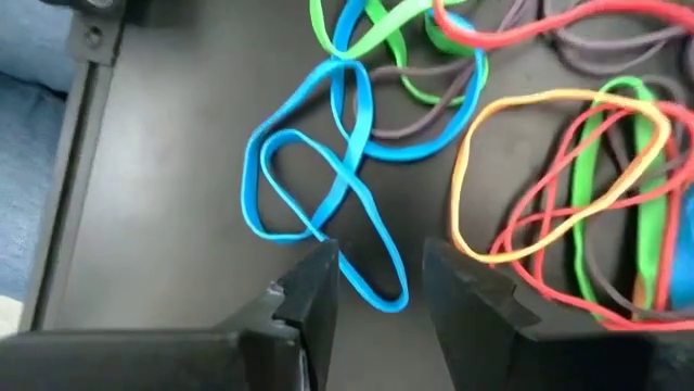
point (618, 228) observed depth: 11.6 cm.
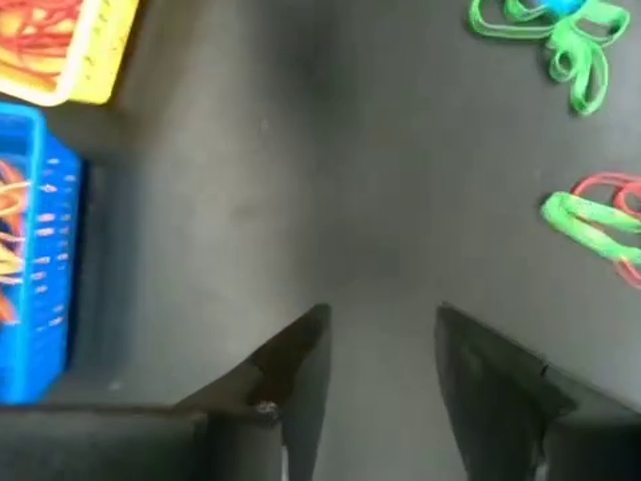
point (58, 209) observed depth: 21.8 cm.
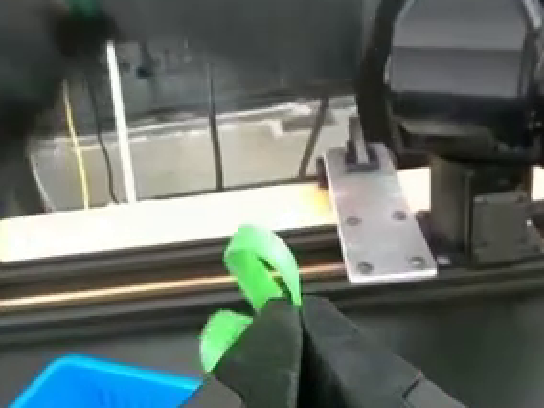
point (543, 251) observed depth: 36.4 cm.
